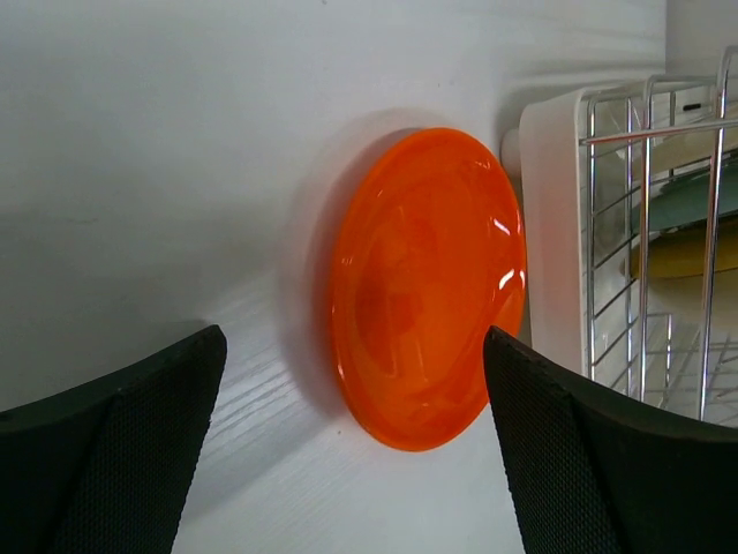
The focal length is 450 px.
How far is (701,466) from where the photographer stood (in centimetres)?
5.0

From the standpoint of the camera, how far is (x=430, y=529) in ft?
0.821

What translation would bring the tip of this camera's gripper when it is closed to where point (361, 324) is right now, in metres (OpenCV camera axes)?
(0.003, 0.001, 0.039)

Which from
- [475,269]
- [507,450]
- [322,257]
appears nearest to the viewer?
[507,450]

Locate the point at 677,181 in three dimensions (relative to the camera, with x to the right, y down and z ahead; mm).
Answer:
(180, -58, 261)

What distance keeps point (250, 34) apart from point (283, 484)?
0.532ft

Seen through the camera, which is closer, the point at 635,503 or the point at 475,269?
the point at 635,503

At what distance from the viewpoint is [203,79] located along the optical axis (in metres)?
0.138

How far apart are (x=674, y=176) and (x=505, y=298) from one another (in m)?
0.125

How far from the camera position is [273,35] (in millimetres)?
154

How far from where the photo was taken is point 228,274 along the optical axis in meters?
0.150

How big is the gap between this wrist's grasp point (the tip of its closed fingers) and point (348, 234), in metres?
0.043

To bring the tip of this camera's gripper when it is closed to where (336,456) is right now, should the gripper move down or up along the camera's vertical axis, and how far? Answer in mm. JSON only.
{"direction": "down", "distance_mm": 58}

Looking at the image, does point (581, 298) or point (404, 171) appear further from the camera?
point (581, 298)

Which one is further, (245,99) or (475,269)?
(475,269)

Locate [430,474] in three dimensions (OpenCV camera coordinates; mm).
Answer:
(34, 105, 245)

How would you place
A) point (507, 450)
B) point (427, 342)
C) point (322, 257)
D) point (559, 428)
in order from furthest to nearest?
point (427, 342)
point (322, 257)
point (507, 450)
point (559, 428)

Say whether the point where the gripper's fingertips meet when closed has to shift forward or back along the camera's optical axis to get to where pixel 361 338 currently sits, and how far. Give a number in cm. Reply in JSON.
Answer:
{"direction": "forward", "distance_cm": 4.0}

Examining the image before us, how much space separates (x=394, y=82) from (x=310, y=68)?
0.047m

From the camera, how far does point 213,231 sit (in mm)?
145

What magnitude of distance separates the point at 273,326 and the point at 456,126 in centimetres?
14.3

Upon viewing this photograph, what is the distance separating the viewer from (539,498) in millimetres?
98

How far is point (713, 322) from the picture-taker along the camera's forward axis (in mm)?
257

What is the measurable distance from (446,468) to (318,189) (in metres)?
0.175

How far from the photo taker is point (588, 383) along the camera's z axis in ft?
0.302

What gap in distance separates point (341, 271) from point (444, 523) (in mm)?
176

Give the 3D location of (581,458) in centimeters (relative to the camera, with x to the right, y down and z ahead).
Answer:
(3.7, 3.1, 7.8)
